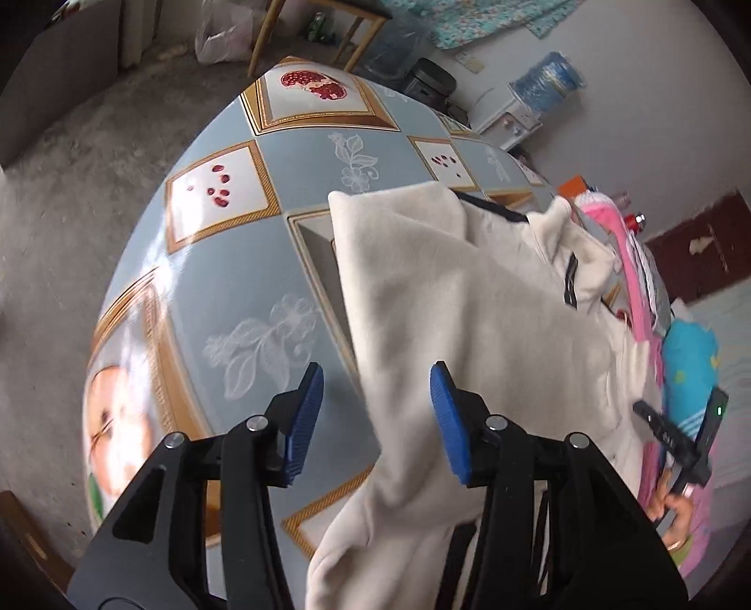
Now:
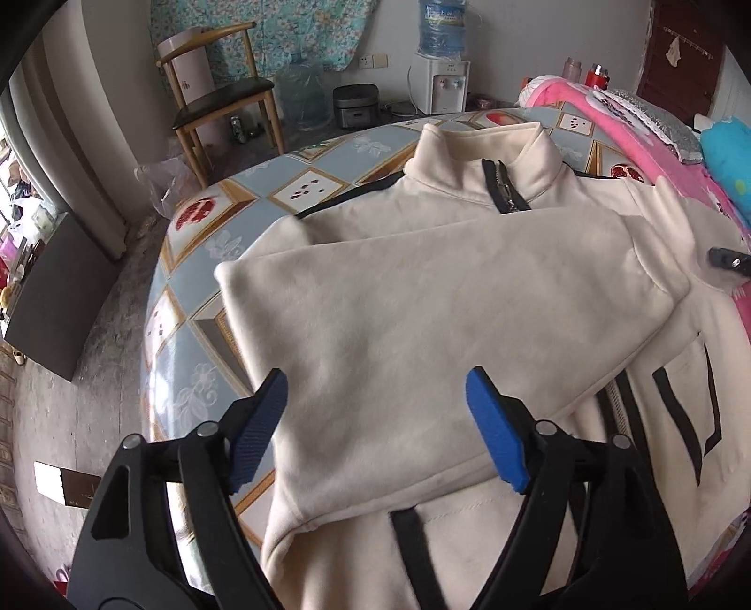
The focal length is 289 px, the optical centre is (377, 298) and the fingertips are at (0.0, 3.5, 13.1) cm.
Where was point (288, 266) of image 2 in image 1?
[453, 252]
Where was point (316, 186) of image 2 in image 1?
[454, 166]
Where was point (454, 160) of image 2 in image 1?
[558, 238]
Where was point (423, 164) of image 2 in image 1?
[547, 229]
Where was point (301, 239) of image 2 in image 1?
[460, 225]
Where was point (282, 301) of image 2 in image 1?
[434, 286]
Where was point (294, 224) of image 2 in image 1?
[457, 203]
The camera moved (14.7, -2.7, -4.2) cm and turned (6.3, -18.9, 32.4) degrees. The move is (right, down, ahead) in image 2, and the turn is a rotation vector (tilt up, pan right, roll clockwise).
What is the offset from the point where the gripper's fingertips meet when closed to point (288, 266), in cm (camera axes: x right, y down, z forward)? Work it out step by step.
Same point in image 1: (453, 252)
Lens distortion: small
Corrected for the turn = (453, 252) rotated by (-6.3, 18.9, -32.4) degrees = (526, 213)
Parallax in x = 526 - 288 = 238 px
Pixels from centre = 526 - 377 = 149 px
Depth = (focal length * move right - pixels from centre * move ahead) / parallax = (289 * 14.7 - 149 * (-4.2)) / 238 = (4248.3 - (-625.8)) / 238 = 4874.1 / 238 = 20.5 cm
Right of the camera: about -6.5 cm
Down from the camera: about -2.4 cm
Offset = (right, down, depth) - fingertips = (-6.5, -2.4, 20.5) - (0.0, 3.5, 13.1) = (-6.5, -5.9, 7.4) cm
If I closed now, would that point be between the fingertips? no
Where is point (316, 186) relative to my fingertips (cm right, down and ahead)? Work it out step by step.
Same point in image 1: (454, 166)
Lens distortion: large, but it has little effect on this depth
Corrected for the turn = (454, 166) rotated by (-6.3, 18.9, -32.4) degrees = (472, 142)
Parallax in x = 472 - 316 = 156 px
Pixels from centre = 472 - 377 = 95 px
Depth = (focal length * move right - pixels from centre * move ahead) / parallax = (289 * 14.7 - 95 * (-4.2)) / 156 = (4248.3 - (-399)) / 156 = 4647.3 / 156 = 29.8 cm
Right of the camera: about -6.8 cm
Down from the camera: about -12.5 cm
Offset = (right, down, depth) - fingertips = (-6.8, -12.5, 29.8) - (0.0, 3.5, 13.1) = (-6.8, -16.0, 16.7) cm
If I closed now, would that point be between the fingertips? no
